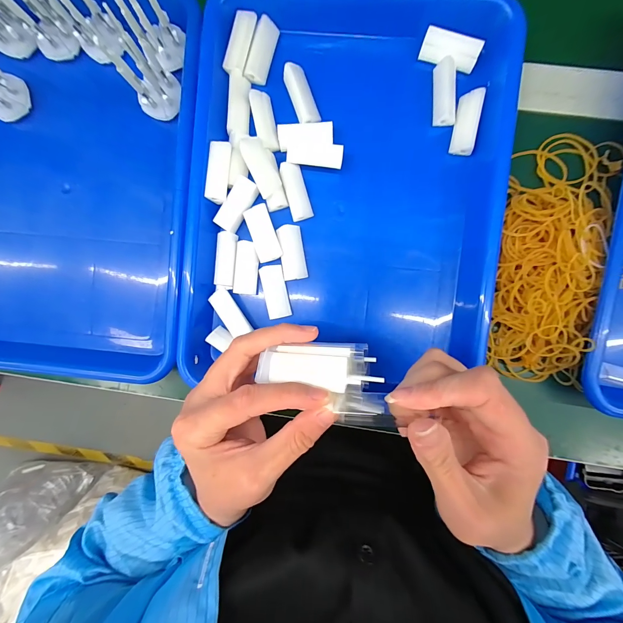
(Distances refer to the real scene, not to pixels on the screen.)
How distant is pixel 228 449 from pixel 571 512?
0.211m

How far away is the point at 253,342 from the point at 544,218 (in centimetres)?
24.4

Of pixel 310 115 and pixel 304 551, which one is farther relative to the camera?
pixel 310 115

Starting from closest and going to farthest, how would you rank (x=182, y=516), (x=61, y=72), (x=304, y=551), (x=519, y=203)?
(x=304, y=551) < (x=182, y=516) < (x=519, y=203) < (x=61, y=72)

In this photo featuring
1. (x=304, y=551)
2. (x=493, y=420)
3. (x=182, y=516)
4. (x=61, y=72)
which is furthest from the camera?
(x=61, y=72)

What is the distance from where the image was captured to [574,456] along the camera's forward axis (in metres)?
0.633

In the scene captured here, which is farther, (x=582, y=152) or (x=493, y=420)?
(x=582, y=152)

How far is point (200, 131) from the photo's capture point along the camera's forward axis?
0.237 metres

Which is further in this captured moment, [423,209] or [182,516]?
[423,209]

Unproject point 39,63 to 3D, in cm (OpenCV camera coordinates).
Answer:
(-25.0, -22.8, 27.0)

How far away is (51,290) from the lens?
0.270m

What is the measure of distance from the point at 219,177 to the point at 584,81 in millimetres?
322

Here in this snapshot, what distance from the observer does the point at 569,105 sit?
0.253 metres

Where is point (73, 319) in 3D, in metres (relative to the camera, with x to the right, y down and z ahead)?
(-0.218, 0.008, 0.269)

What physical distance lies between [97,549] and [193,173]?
34.3 centimetres

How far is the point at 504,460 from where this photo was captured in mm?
140

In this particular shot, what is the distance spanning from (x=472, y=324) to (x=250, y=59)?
0.932 feet

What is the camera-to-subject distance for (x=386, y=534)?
18.1cm

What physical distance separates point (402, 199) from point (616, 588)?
1.110 feet

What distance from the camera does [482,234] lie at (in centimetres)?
23.2

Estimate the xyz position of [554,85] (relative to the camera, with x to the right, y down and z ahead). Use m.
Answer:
(0.211, -0.196, 0.255)

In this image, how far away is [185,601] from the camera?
0.156m

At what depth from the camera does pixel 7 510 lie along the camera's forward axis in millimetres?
860
